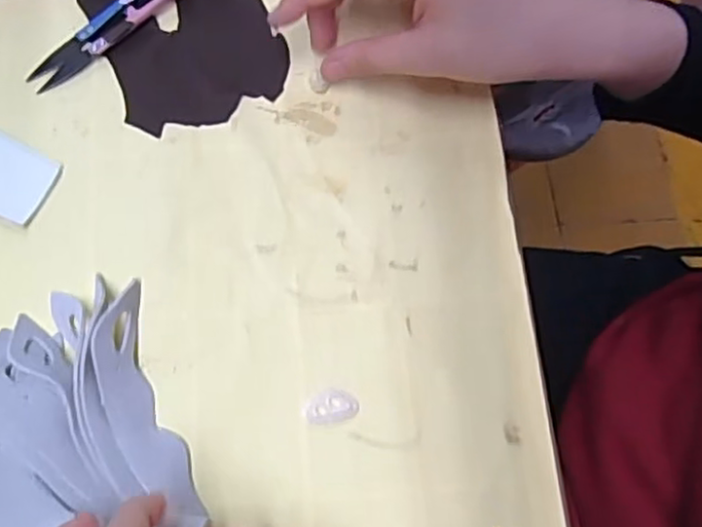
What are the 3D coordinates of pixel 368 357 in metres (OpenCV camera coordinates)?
(0.006, 0.043, 0.316)

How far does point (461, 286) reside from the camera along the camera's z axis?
32.8 centimetres

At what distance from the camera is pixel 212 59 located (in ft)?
1.117

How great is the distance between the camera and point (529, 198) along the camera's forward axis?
1.144 metres

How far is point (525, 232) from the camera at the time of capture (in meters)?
1.149

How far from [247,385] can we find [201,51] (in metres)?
0.173

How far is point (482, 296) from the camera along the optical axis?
1.071 ft

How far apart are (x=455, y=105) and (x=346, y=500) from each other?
199 millimetres

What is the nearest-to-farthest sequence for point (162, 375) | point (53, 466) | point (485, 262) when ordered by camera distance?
1. point (53, 466)
2. point (162, 375)
3. point (485, 262)

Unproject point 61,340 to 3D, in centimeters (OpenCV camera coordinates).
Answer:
(-13.4, 3.5, 29.7)

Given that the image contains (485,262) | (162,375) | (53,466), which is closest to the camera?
(53,466)

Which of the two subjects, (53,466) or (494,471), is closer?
(53,466)

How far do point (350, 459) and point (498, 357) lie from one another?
0.082 meters

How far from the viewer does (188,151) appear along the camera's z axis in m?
0.326

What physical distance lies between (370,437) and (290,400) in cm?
3.9

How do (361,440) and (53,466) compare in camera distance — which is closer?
(53,466)

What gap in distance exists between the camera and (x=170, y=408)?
0.973 ft

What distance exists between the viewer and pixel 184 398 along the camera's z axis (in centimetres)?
29.9

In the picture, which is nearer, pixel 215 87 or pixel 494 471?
pixel 494 471

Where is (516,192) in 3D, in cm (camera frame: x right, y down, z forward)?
(26.3, -11.7, 113.8)

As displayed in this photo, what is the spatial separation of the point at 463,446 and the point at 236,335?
11.3cm

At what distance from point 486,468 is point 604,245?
3.040 feet

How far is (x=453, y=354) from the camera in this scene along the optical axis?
12.56 inches
